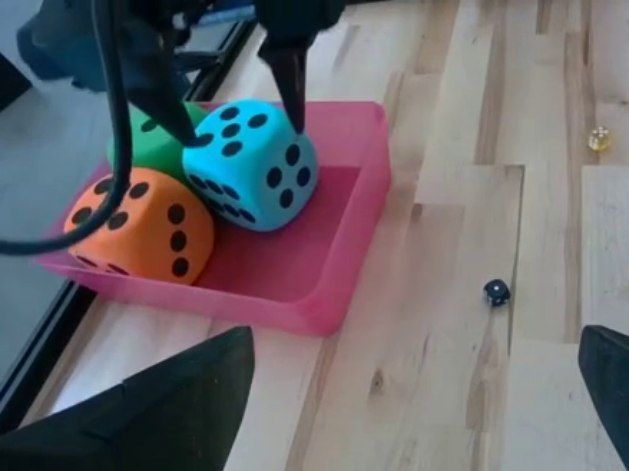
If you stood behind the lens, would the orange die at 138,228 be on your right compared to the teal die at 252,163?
No.
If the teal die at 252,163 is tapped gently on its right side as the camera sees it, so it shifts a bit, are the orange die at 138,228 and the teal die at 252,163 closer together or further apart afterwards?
Closer together.
